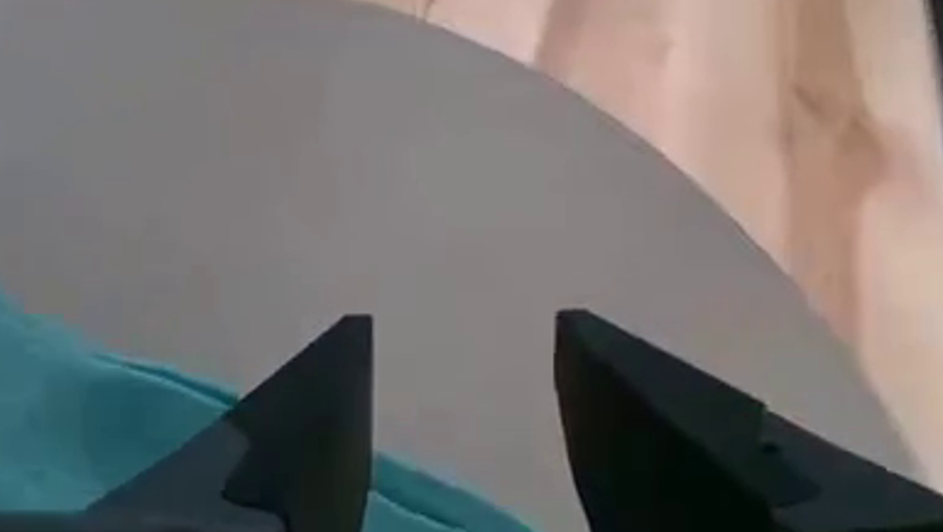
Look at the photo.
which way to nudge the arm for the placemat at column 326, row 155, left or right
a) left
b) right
a
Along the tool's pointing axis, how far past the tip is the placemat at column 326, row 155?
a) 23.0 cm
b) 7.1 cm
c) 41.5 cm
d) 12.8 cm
d
